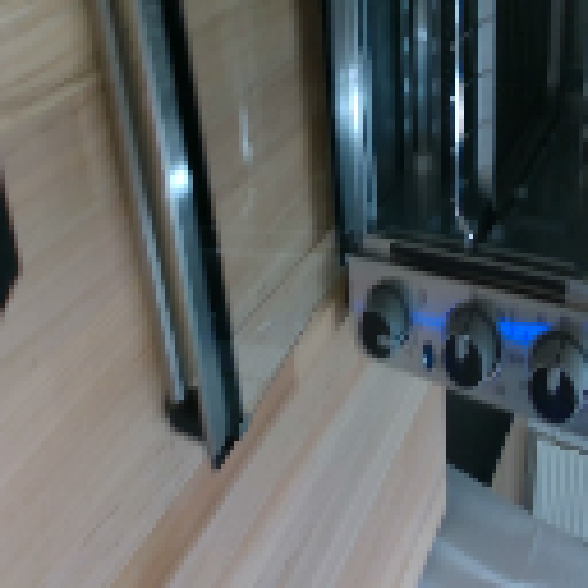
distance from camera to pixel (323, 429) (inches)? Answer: 19.5 in.
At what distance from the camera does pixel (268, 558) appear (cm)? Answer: 42.6 cm.
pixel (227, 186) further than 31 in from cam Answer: No.
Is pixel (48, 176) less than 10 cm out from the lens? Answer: No.
